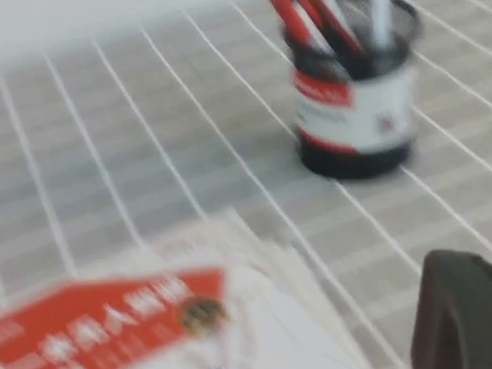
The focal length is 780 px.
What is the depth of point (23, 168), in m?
0.598
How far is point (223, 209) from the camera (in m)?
0.524
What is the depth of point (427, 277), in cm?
11.3
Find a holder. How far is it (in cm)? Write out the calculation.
Location: (354, 115)
Edges: (298, 97), (413, 83)
Size in the image = sqrt((413 - 298)^2 + (97 - 83)^2) = 116 px
Physical size ≈ 7.5 cm
Depth = focal length * physical size / size in the image = 780 * 7.5 / 116 = 50.4 cm
